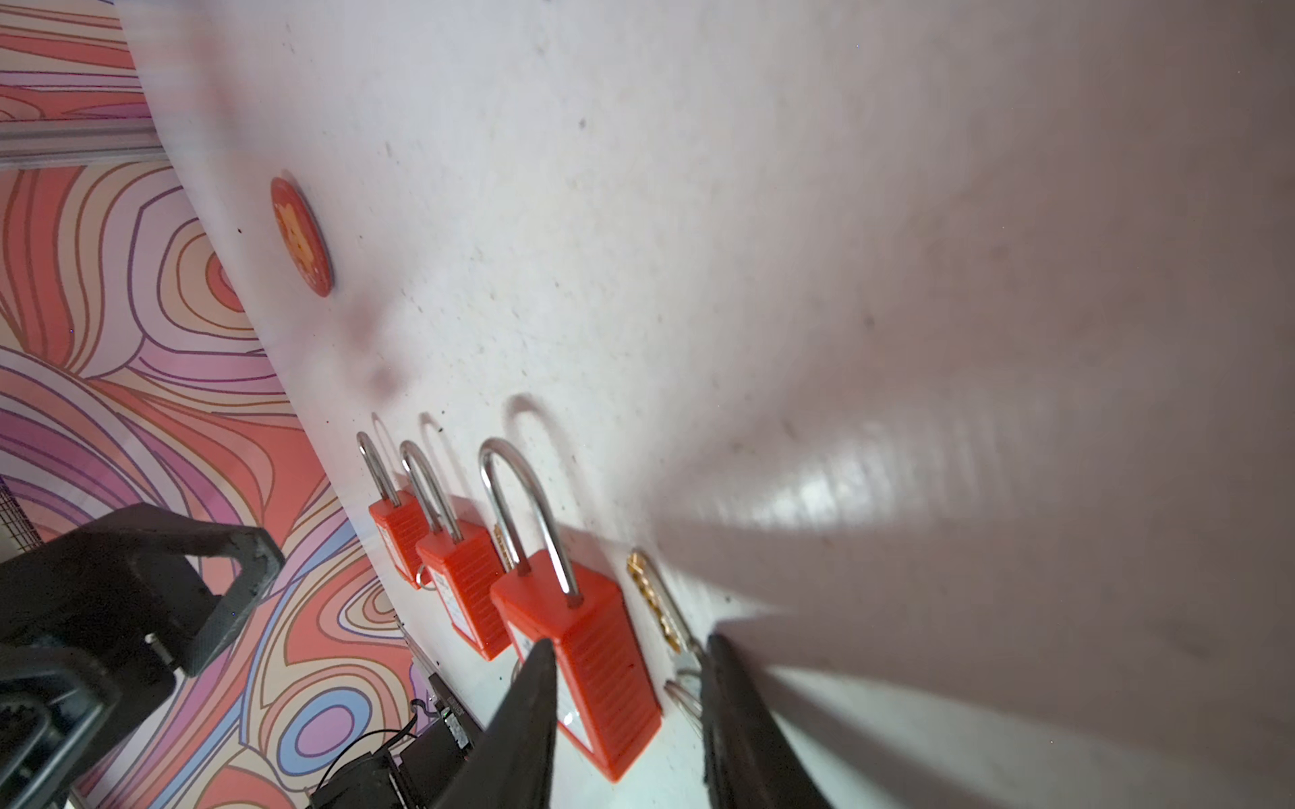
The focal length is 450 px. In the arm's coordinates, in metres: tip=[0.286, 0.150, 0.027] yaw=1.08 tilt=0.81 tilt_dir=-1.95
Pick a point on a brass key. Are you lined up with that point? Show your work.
Brass key: pixel (655, 602)
Going straight down, the gripper lands at: (664, 613)
Error right in the picture ~ -0.003 m
Error up in the picture ~ 0.001 m
Picture right, in the arm's axes = (cos(yaw), sin(yaw)) = (cos(1.08), sin(1.08)) = (0.471, 0.882)
Picture up, in the arm's axes = (-sin(yaw), cos(yaw)) = (-0.882, 0.471)
Move = error right * picture right + error up * picture up = -0.003 * (0.471, 0.882) + 0.001 * (-0.882, 0.471) = (-0.002, -0.002) m
Goal = tip + move = (0.286, 0.150) + (-0.002, -0.002) = (0.284, 0.148) m
Distance to move = sqrt((-0.002)**2 + (-0.002)**2) = 0.003 m
Lined up (within 0.02 m)? 0.003 < 0.02, so yes
